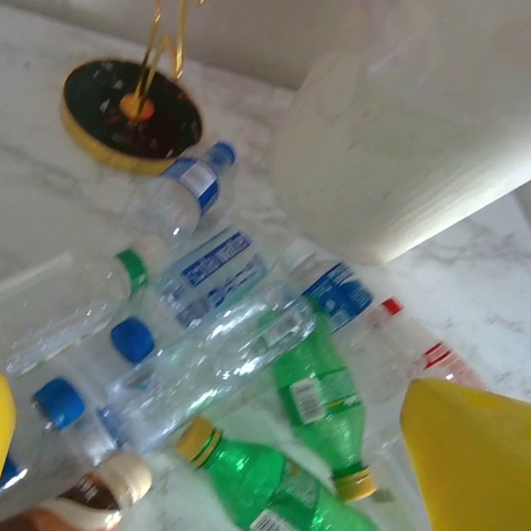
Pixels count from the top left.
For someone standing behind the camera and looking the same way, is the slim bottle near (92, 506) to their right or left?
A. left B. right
A
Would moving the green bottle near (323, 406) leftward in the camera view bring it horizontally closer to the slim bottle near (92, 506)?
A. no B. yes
B
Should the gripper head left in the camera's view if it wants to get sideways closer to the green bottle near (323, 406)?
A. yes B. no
B
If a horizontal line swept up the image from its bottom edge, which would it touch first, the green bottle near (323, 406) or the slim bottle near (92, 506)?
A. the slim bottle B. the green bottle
A
